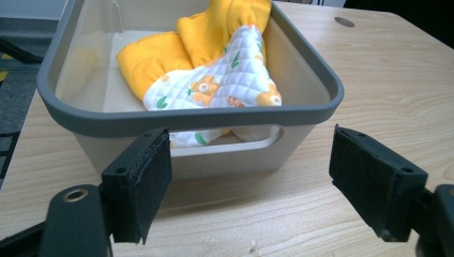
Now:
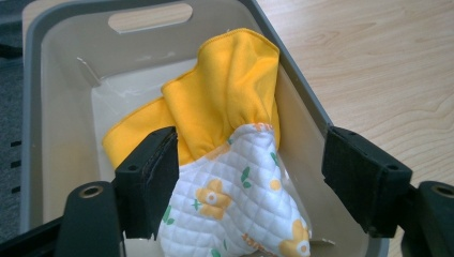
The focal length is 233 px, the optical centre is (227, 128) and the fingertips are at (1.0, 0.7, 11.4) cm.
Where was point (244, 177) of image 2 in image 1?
[234, 61]
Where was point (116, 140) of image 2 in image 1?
[130, 53]
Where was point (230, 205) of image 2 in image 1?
[219, 89]
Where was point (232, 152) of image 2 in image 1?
[227, 54]
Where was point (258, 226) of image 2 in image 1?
[241, 86]
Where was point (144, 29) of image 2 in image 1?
out of view
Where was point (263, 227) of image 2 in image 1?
[245, 85]
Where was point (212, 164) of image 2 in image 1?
[208, 68]
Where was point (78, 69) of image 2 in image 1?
[111, 9]
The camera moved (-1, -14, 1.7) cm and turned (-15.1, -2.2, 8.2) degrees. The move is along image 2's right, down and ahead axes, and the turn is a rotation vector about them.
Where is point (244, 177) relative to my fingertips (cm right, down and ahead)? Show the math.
Same point in image 1: (234, 61)
Lens distortion: small
Without the rotation = (234, 61) rotated by (15.1, 2.2, -8.2) degrees = (229, -14)
Shift in y = -14 - 177 = -191 px
Pixels from centre = -14 - 128 = -142 px
Depth = (focal length * move down - pixels from centre * move ahead) / shift = (233 * (-14) - (-142) * 1.7) / (-191) = (-3262 - (-241.4)) / (-191) = -3020.6 / (-191) = 15.8 cm
Right of the camera = (x - centre x) * depth / focal length = (244 - 227) * 15.8 / 233 = 1.2 cm
Down from the camera = (y - centre y) * depth / focal length = (177 - 128) * 15.8 / 233 = 3.3 cm
Offset = (right, down, depth) - fingertips = (1.2, 3.3, 15.8) - (1.0, 0.7, 11.4) = (0.2, 2.6, 4.4) cm
Between the fingers? no
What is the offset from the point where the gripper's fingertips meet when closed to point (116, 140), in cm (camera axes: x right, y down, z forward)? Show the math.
Same point in image 1: (130, 53)
Lens distortion: small
Without the rotation = (130, 53) rotated by (15.1, 2.2, -8.2) degrees = (114, -4)
Shift in y = -4 - 140 = -144 px
Pixels from centre = -4 - 128 = -132 px
Depth = (focal length * move down - pixels from centre * move ahead) / shift = (233 * (-14) - (-132) * 1.7) / (-144) = (-3262 - (-224.4)) / (-144) = -3037.6 / (-144) = 21.1 cm
Right of the camera = (x - centre x) * depth / focal length = (116 - 227) * 21.1 / 233 = -10.1 cm
Down from the camera = (y - centre y) * depth / focal length = (140 - 128) * 21.1 / 233 = 1.1 cm
Offset = (right, down, depth) - fingertips = (-10.1, 1.1, 21.1) - (1.0, 0.7, 11.4) = (-11.1, 0.4, 9.7) cm
Between the fingers? no
